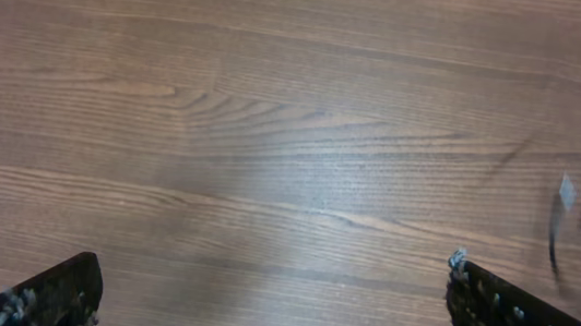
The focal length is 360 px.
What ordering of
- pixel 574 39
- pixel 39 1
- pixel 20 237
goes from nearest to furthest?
1. pixel 20 237
2. pixel 39 1
3. pixel 574 39

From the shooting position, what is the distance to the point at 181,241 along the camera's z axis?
409 millimetres

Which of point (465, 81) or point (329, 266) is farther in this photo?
point (465, 81)

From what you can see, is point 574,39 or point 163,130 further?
point 574,39

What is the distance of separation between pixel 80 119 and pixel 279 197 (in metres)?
0.256

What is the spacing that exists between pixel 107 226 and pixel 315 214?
0.241m

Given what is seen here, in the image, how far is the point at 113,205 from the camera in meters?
0.406

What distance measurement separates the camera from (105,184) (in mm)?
408

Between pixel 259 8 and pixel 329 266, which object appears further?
pixel 259 8

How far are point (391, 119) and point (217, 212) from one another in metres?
0.244

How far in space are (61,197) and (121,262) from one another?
4.04 inches

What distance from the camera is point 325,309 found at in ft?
1.365

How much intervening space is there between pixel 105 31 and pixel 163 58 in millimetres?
81

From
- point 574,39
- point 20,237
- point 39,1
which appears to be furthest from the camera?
point 574,39

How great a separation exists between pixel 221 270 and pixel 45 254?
0.651 ft

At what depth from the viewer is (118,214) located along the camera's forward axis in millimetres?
406

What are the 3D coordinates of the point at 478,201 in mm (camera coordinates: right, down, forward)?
(235, 47, 450)

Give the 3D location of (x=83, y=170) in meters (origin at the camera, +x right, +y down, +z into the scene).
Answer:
(-0.243, 0.009, 0.407)

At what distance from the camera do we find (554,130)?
47.2cm

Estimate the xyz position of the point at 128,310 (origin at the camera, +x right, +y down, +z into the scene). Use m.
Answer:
(-0.181, 0.164, 0.395)

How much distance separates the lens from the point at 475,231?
1.459 feet

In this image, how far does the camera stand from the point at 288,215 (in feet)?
1.393

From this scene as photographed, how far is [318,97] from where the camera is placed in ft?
1.465
